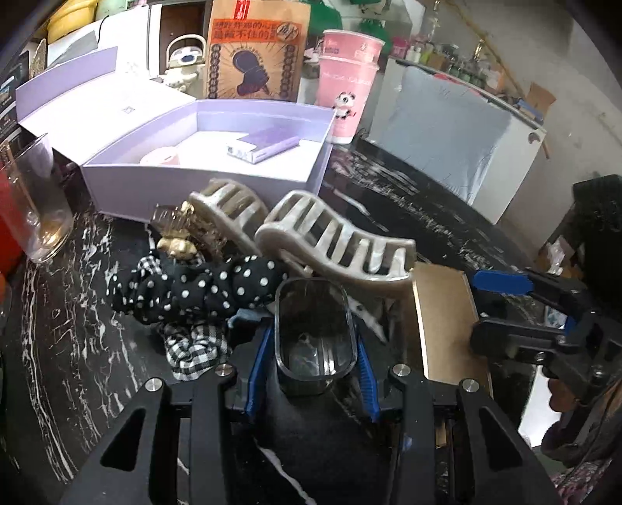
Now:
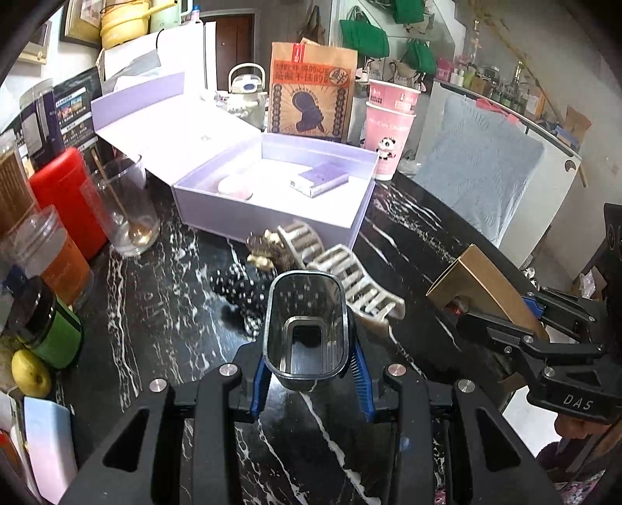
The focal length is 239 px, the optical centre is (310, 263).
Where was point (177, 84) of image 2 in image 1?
[109, 60]
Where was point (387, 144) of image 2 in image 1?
[345, 100]
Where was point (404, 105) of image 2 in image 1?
[365, 55]
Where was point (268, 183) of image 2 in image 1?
[201, 154]
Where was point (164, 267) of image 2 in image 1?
[73, 272]
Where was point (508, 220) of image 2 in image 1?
[476, 190]
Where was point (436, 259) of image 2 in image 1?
[420, 227]
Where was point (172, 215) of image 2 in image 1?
[89, 206]
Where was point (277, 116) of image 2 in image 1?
[215, 80]
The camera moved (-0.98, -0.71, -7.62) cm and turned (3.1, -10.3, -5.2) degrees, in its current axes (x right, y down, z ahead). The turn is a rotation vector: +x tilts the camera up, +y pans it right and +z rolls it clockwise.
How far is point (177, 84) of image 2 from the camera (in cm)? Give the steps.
Match in image 1: (109, 60)
Lens distortion: too large to triangulate
Estimated depth ≈ 33.2 cm
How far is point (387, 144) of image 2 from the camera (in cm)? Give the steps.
Match in image 1: (345, 100)
Lens distortion: too large to triangulate
Estimated depth ≈ 34.5 cm
